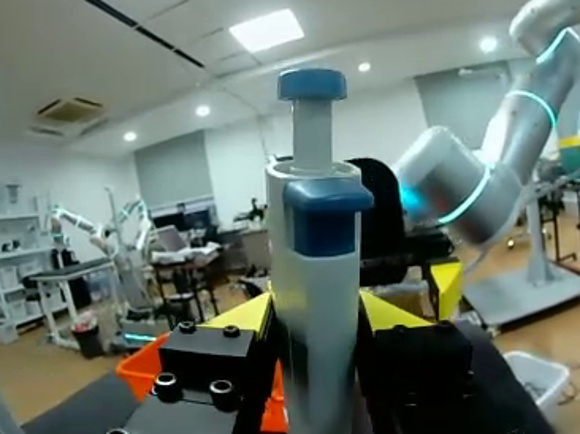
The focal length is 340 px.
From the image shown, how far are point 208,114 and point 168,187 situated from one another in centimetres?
175.8

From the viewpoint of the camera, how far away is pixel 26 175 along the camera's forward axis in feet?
12.385

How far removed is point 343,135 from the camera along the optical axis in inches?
198.57

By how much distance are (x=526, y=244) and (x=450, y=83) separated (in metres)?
2.993

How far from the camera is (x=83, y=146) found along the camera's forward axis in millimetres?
4665

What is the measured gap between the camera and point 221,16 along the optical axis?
2.423 metres

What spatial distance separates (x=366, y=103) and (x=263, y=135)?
1.753m

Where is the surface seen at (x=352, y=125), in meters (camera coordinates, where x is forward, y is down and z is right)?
(5.001, -1.397, 0.965)

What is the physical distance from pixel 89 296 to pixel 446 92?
6.483 m

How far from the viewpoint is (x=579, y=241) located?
2.386 meters

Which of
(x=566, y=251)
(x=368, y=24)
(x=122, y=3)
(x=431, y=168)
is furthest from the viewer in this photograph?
(x=368, y=24)

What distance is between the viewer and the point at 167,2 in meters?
2.020

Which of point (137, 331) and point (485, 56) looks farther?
point (485, 56)

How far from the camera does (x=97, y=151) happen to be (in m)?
5.150

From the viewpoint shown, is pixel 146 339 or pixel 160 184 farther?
pixel 160 184

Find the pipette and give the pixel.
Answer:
[314, 279]

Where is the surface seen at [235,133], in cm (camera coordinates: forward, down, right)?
(552.3, -138.6, -93.5)

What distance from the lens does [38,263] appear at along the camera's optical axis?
3800mm
